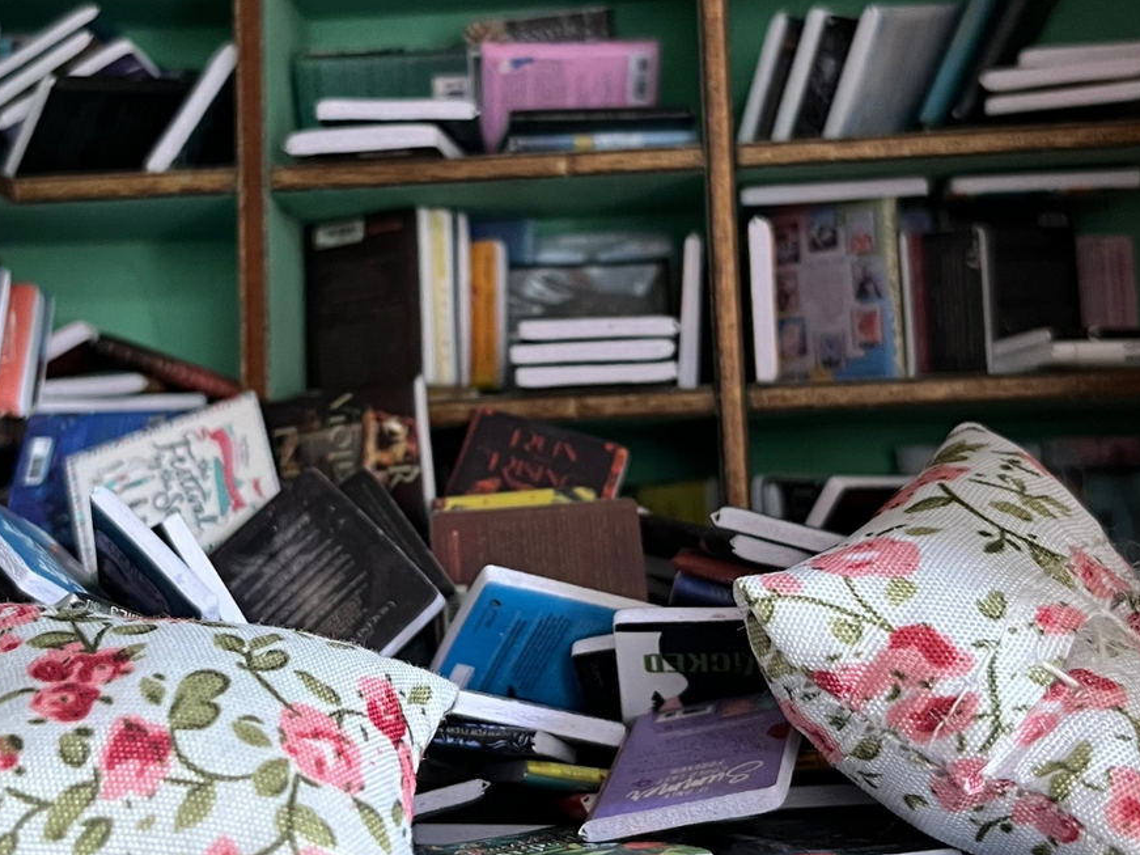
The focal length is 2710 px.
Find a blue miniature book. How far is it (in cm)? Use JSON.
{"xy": [524, 636], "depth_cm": 25.0}
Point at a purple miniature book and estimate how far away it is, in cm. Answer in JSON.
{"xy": [698, 769], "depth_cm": 22.8}
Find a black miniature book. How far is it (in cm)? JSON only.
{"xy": [325, 570], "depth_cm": 25.8}
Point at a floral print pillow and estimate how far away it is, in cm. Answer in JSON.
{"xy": [149, 817], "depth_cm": 19.2}
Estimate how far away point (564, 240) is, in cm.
32.5
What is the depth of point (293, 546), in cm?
26.0
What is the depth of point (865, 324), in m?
0.307
